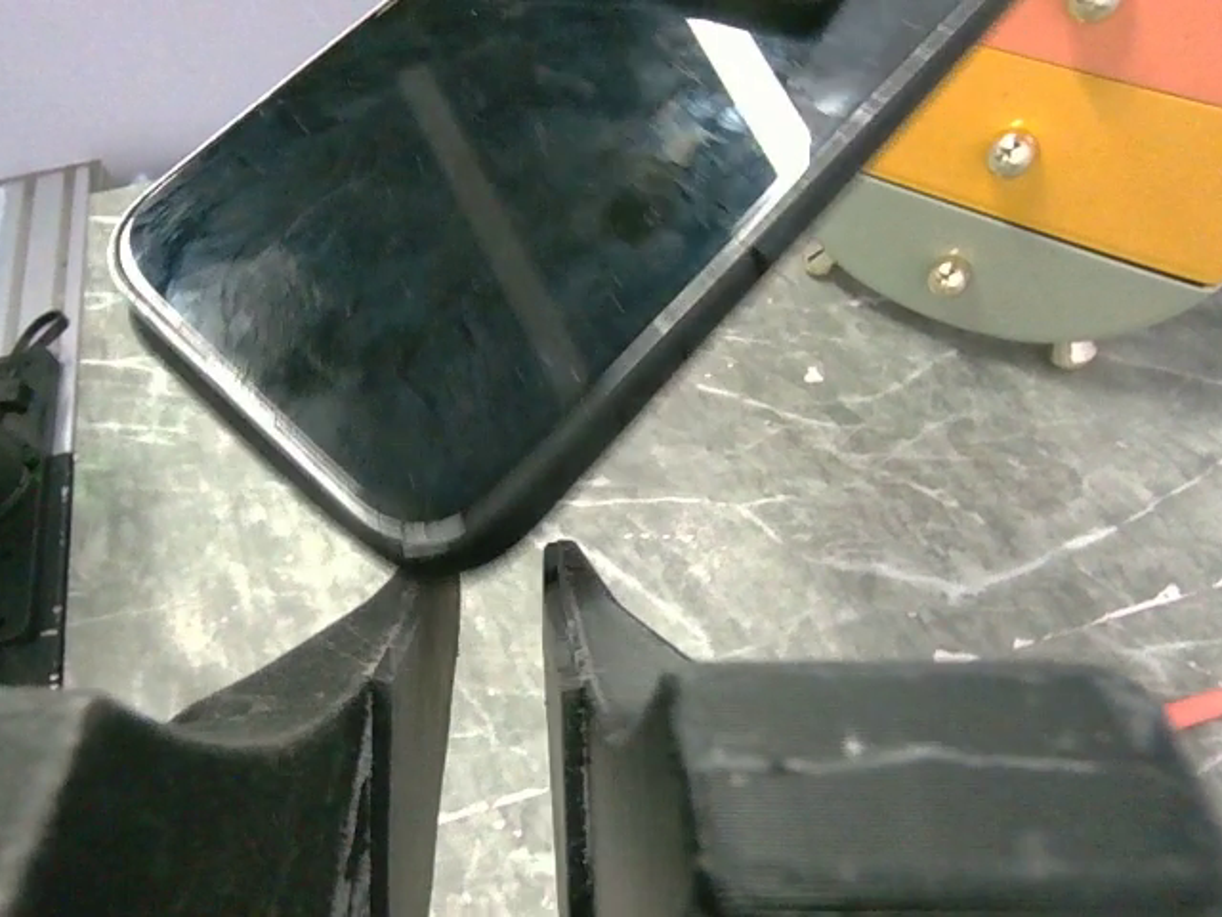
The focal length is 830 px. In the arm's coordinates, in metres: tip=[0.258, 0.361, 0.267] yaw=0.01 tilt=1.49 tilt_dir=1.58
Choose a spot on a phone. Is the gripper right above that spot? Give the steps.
Phone: pixel (449, 249)
Spot straight below the gripper: (502, 558)
Gap right in the image ≈ -0.002 m
Gap up in the image ≈ 0.013 m
Image right, in the arm's axes = (cos(yaw), sin(yaw)) = (cos(0.01), sin(0.01)) = (1.000, 0.010)
Image up, in the arm's axes = (-sin(yaw), cos(yaw)) = (-0.010, 1.000)
Move = gap right × image right + gap up × image up = -0.002 × (1.000, 0.010) + 0.013 × (-0.010, 1.000) = (-0.002, 0.013) m
Target = tip + move = (0.258, 0.361) + (-0.002, 0.013) = (0.256, 0.374) m
Length of the move = √((-0.002)² + 0.013²) = 0.013 m
Lined up (within 0.02 m)? 0.013 < 0.02, so yes
